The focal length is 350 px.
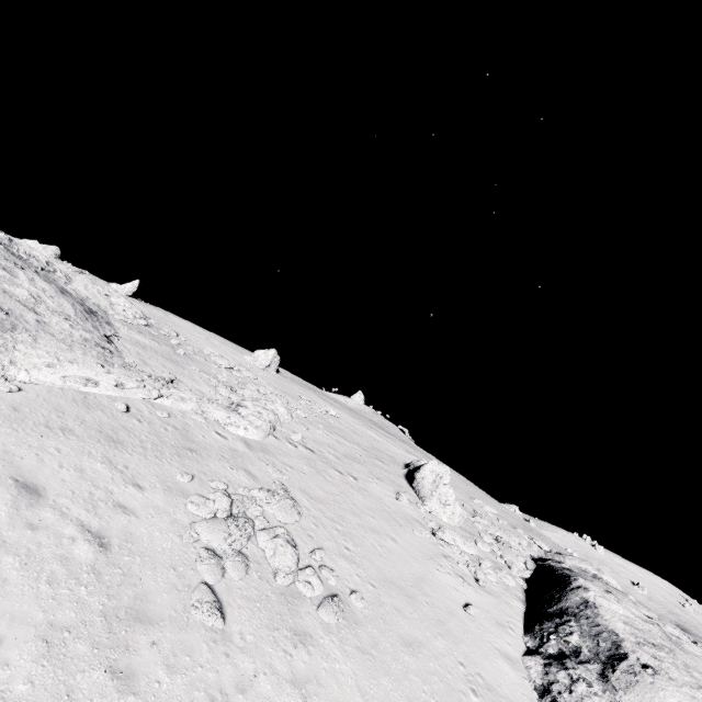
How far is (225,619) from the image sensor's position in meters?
8.47

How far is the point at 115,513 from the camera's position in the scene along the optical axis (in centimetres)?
951

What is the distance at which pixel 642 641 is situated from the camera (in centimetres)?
1288

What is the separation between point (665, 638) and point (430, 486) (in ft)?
37.4

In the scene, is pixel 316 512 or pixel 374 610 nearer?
pixel 374 610

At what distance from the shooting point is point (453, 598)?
46.6 feet

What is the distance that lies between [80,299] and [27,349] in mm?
12220

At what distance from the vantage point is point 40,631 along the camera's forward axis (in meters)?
6.42

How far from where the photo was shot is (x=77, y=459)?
1058cm

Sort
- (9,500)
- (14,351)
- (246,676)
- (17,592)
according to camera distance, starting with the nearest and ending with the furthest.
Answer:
(17,592)
(246,676)
(9,500)
(14,351)

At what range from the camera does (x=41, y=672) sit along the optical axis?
234 inches

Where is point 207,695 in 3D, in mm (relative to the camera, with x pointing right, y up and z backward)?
(-2810, -6772, -6891)

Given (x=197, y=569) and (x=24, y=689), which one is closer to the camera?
(x=24, y=689)

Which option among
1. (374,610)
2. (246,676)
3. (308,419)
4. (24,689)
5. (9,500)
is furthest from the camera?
(308,419)

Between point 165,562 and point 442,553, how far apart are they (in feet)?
43.2

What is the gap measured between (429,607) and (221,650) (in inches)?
324

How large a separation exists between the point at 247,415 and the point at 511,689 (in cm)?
1557

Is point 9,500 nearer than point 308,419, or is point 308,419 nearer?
point 9,500

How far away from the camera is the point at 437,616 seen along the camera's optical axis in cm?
1265

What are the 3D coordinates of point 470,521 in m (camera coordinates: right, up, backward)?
(7.90, -11.33, -23.31)

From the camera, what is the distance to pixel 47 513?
8.48m

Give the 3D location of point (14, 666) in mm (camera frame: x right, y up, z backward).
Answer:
(-5590, -5243, -5836)

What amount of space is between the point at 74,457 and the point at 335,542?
924cm
